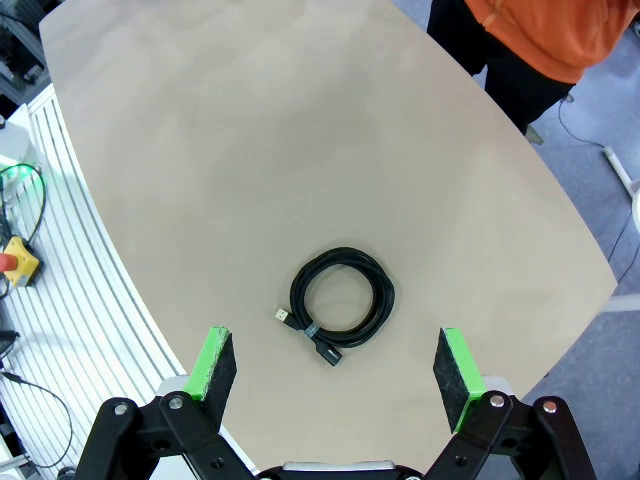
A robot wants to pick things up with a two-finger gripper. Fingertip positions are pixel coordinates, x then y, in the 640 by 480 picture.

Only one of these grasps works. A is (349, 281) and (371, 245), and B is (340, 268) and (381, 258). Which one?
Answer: A

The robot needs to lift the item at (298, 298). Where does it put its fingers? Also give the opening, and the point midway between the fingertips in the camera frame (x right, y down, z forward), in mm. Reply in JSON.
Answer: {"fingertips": [[356, 315], [380, 336]], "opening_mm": 41, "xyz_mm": [58, 95, 438]}

